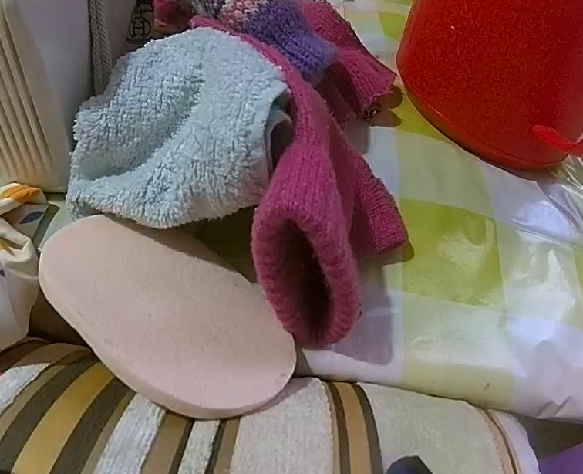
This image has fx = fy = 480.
Q: How far do you reckon the spot at pixel (230, 96) is from the spot at pixel (393, 1)?
(a) 144.7 cm (b) 69.7 cm (c) 33.6 cm
A: c
Q: Estimate the real-world distance between the spot at pixel (485, 142) and the spot at pixel (520, 388).
(a) 4.6 cm (b) 8.2 cm (c) 14.4 cm
A: c
Q: How far away does the spot at pixel (520, 388) sit from the point where this was shot?
(a) 72.9 cm (b) 9.4 cm (c) 36.8 cm (d) 18.6 cm
A: d
